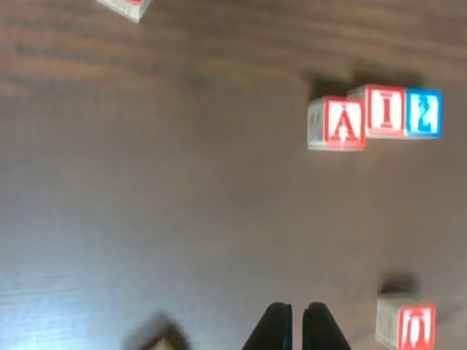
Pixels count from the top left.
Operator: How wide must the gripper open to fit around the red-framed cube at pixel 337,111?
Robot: roughly 3.7 cm
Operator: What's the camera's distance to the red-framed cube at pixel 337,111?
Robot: roughly 28.1 cm
